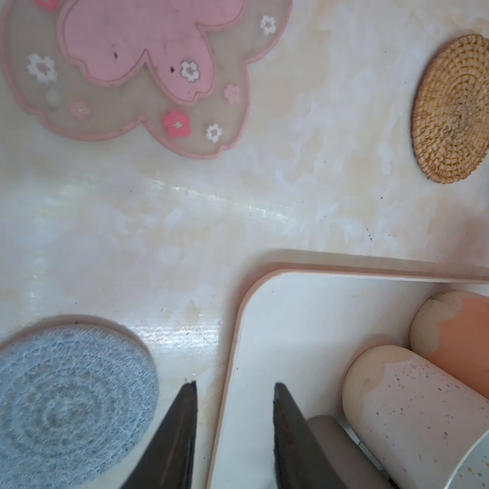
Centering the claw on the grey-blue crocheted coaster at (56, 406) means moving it 11 cm left and 7 cm down.
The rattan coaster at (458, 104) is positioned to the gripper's right.
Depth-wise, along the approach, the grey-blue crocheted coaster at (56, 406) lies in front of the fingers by 4 cm.
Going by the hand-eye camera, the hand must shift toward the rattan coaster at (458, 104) up.
